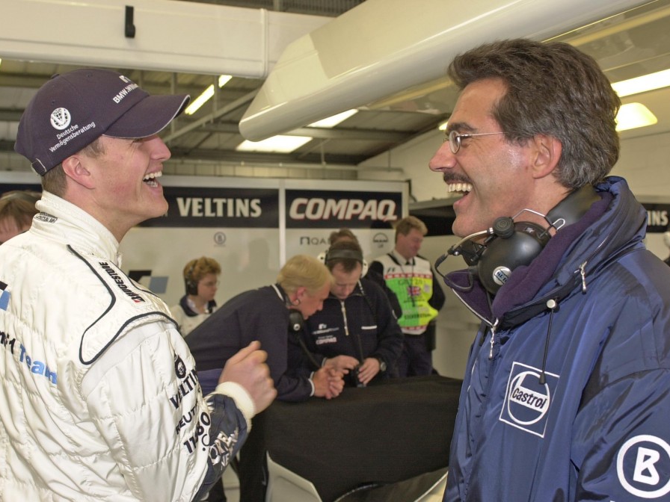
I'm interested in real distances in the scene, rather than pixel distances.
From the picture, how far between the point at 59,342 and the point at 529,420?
28.9 inches

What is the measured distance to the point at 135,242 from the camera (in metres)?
4.97

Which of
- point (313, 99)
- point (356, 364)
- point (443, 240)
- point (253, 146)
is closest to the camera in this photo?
point (313, 99)

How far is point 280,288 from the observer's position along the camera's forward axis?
121 inches

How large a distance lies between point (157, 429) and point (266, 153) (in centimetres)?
1361

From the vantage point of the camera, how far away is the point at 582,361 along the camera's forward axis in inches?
34.4

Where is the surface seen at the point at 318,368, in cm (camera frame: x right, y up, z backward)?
(-8, -61, -330)

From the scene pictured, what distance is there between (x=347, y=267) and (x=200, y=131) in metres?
8.85

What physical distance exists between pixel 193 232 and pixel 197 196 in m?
0.30

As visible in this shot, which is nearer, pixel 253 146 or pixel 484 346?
pixel 484 346

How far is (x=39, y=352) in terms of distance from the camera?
3.39 feet

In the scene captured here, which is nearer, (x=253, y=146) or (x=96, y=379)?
(x=96, y=379)

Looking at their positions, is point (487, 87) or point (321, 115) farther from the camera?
point (321, 115)

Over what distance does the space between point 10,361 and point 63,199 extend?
0.30m

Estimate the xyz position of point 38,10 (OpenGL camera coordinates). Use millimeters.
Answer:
(-1078, 874, -2301)

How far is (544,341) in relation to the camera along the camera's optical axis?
3.16ft

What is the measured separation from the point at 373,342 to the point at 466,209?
2691mm

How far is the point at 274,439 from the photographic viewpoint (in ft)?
8.33

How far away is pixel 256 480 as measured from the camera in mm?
2878

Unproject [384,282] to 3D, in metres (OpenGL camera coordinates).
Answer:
(0.38, -0.24, -4.89)

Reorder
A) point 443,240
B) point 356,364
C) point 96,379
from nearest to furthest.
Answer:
point 96,379 < point 356,364 < point 443,240

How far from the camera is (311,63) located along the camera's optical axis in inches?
89.8

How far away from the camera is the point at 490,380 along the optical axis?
1.08 m
